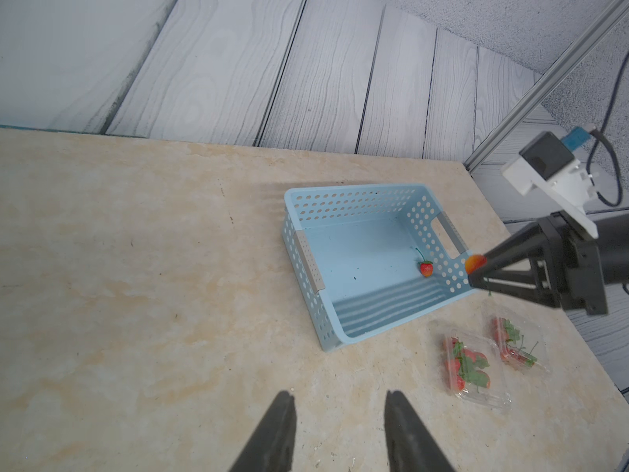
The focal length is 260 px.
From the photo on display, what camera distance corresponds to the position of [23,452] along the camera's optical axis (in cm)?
22.6

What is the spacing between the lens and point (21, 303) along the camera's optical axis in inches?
10.89

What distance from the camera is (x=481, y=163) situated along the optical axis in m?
0.759

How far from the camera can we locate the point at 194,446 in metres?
0.258

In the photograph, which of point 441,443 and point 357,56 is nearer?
point 441,443

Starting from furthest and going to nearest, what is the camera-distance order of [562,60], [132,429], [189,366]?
[562,60] > [189,366] > [132,429]

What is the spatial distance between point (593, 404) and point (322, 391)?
55.7cm

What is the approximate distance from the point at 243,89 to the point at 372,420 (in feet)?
1.600

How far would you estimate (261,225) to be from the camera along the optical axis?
41.8 centimetres

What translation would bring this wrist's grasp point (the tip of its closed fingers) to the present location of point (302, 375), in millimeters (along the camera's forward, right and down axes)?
(229, -20, 108)

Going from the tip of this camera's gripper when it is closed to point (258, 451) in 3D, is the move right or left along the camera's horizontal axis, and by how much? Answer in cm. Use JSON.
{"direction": "left", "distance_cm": 2.0}

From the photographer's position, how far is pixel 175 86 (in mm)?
406

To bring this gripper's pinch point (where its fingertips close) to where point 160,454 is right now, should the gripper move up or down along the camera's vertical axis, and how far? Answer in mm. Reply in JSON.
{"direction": "down", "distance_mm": 137}

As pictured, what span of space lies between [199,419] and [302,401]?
10.9cm

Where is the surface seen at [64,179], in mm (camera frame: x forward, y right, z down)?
(355, -312, -66)

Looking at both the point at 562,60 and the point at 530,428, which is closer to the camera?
the point at 530,428

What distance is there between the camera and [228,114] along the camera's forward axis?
1.509 feet

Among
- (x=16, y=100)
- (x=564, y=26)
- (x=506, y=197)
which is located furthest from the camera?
(x=506, y=197)

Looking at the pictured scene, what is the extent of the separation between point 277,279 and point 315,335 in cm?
8.9

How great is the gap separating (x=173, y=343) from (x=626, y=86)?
3.076 feet

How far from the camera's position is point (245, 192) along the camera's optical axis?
44.1 cm

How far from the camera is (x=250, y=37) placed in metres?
0.397

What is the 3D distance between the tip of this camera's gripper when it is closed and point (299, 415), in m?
0.249

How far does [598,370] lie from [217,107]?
89.3cm

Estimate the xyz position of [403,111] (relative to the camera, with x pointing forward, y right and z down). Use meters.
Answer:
(0.587, 0.201, -0.258)

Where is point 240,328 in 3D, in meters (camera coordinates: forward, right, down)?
(0.330, -0.090, 0.107)

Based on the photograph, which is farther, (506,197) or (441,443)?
(506,197)
